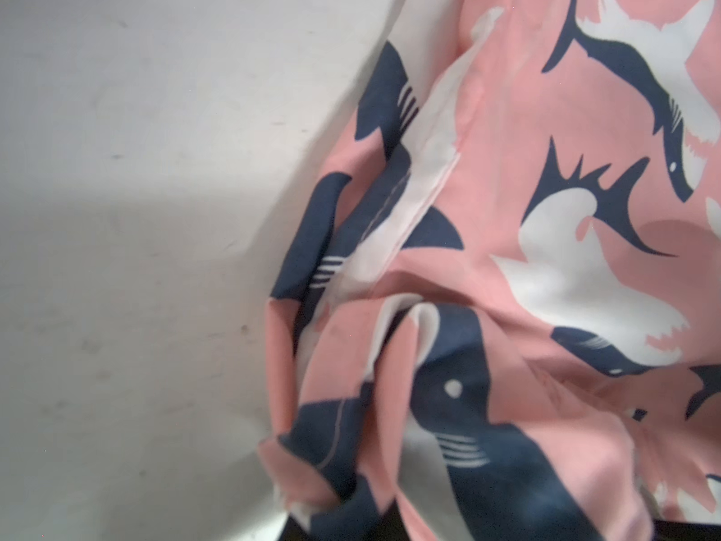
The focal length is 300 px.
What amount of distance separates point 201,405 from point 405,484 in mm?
61

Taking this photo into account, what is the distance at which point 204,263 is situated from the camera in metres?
0.079

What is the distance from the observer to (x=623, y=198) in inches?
5.62

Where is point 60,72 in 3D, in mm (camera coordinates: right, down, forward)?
(-66, -41, 64)

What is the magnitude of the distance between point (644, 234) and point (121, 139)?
208 millimetres

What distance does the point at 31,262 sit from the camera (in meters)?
0.065

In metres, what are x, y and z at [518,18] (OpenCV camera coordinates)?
(0.055, -0.083, 0.106)

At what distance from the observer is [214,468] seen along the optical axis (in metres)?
0.084

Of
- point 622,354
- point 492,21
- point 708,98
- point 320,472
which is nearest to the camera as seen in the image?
point 320,472

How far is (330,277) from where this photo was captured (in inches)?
3.42

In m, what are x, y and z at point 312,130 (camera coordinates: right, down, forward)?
(-0.014, -0.038, 0.086)

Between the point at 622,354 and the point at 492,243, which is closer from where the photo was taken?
the point at 492,243

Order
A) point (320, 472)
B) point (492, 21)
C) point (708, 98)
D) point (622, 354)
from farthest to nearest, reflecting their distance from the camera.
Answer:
point (708, 98)
point (622, 354)
point (492, 21)
point (320, 472)

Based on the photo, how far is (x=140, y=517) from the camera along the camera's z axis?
7.7 centimetres

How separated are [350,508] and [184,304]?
0.195 ft

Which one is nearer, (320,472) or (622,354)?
(320,472)

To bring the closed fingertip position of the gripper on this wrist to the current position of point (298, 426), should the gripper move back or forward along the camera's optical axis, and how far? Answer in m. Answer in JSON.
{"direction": "back", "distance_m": 0.021}

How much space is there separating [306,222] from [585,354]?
122 mm

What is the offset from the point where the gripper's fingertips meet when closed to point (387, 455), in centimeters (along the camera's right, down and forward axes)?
(0.9, -0.7, -2.1)

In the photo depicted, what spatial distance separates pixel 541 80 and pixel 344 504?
14.5cm

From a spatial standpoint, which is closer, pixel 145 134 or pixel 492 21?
pixel 145 134

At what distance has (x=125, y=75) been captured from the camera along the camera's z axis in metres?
0.069

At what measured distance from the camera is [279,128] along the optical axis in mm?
83

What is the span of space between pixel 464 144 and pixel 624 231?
10.4cm

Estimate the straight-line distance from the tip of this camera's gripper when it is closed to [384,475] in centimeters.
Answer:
2.7

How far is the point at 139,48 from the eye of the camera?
0.227 ft

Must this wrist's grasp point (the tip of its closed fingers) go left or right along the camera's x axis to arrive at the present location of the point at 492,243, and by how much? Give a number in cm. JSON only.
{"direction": "right", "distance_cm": 4.9}
